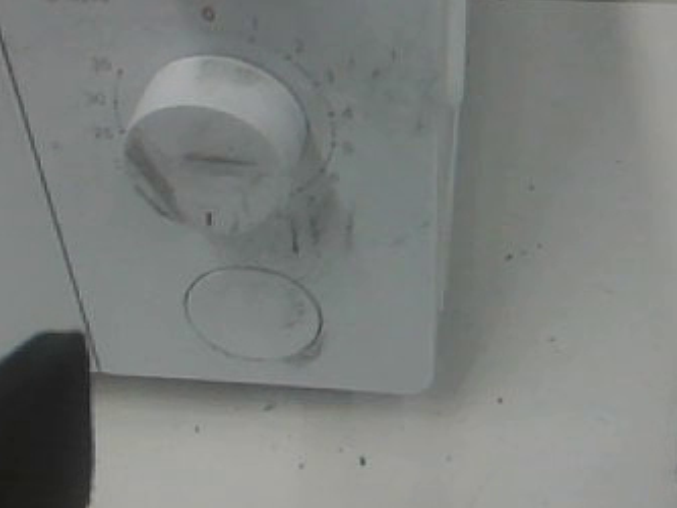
If y increases upward from the bottom of the image, is the y of the flat round button @ (251, 313) minus the y of the round white knob negative or positive? negative
Trimming the image upward from its lower edge, which of the flat round button @ (251, 313) or the round white knob is the first to be trimmed off? the flat round button
To get the round white knob out of the picture by the shortest sideways route, do I slide it right or left? left
Should a planner that only sees the left half of the picture be able to grasp the round white knob? yes
